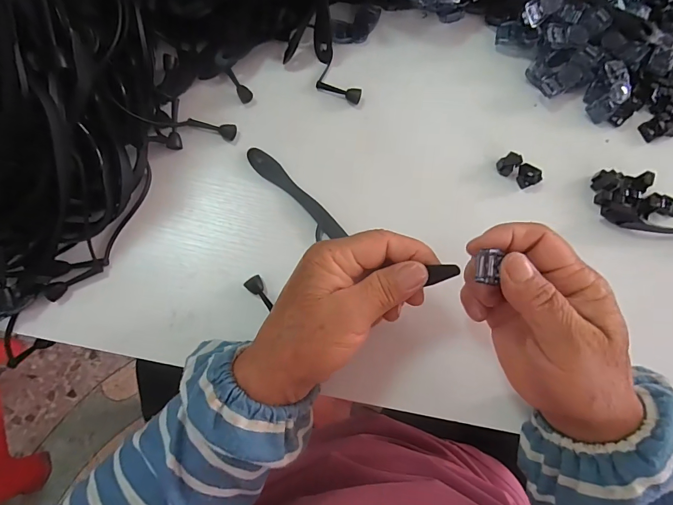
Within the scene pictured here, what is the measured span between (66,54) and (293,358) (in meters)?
0.210

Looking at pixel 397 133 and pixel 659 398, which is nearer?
pixel 659 398

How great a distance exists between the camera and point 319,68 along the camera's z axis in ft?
1.057

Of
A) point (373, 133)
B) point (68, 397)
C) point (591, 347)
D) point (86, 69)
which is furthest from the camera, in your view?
point (68, 397)

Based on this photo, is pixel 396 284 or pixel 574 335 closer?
pixel 574 335

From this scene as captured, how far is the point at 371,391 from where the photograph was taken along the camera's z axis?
0.267 meters

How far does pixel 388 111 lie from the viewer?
0.317 meters

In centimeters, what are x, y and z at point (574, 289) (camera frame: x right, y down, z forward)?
(11.9, 1.9, 19.4)

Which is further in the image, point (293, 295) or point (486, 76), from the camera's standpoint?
point (486, 76)

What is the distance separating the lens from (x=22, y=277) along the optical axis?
0.256m

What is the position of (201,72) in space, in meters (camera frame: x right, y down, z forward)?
(-0.109, -0.145, 0.312)

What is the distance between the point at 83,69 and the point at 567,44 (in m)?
0.351

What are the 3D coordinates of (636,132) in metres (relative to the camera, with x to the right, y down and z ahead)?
(0.244, -0.098, 0.315)

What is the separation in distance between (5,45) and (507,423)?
35.5cm

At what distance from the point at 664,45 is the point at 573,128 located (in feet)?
0.330

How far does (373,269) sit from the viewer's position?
216 mm

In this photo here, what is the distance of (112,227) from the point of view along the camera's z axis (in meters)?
0.273

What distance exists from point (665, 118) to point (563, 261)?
0.219 m

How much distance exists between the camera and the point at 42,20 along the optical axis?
0.689 feet

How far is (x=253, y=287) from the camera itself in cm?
26.9

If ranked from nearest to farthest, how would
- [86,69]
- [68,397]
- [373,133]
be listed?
[86,69] < [373,133] < [68,397]

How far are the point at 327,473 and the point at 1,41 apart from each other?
352mm

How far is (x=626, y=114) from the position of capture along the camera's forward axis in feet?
1.044
